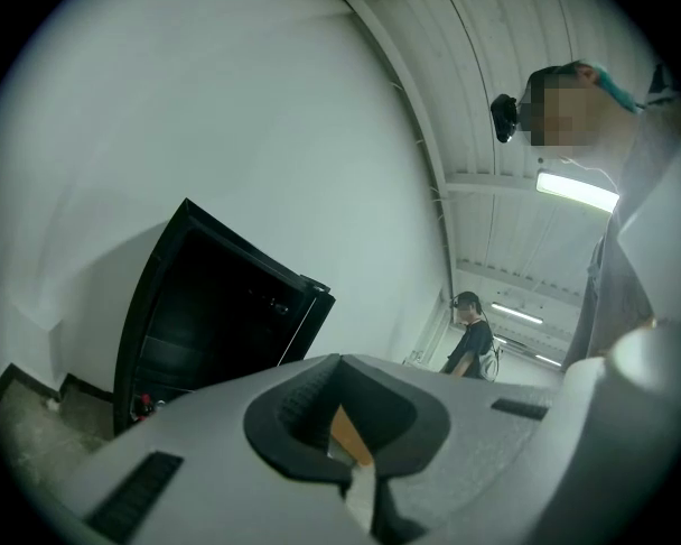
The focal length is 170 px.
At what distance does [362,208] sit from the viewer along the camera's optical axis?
108.1 centimetres

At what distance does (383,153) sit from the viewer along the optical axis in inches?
43.00

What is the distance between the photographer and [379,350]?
177.5 cm

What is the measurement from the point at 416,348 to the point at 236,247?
342.6 centimetres

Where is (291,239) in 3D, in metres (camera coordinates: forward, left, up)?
(0.804, 0.238, 0.163)

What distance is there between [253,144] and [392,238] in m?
1.209

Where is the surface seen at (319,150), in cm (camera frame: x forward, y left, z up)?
(76.6, 10.8, 63.1)

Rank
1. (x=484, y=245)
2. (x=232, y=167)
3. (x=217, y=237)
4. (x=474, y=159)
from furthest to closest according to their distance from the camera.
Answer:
(x=484, y=245) > (x=474, y=159) > (x=232, y=167) > (x=217, y=237)

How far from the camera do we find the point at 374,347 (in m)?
1.674

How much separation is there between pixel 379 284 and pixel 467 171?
5.458 feet

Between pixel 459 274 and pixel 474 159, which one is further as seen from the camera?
pixel 459 274

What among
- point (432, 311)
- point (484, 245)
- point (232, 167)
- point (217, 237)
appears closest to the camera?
point (217, 237)

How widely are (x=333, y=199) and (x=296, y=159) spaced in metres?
0.291

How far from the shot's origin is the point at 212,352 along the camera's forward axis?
21.05 inches

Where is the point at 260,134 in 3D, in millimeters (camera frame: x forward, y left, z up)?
(557, 336, 582)

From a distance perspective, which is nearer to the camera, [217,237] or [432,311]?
[217,237]

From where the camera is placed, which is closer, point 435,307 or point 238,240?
point 238,240

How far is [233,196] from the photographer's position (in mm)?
575

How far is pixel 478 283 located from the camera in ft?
9.655

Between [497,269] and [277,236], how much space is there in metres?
3.607

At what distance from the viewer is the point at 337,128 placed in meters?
0.788

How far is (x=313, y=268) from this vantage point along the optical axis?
3.057 ft

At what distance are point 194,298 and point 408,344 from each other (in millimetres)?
2775
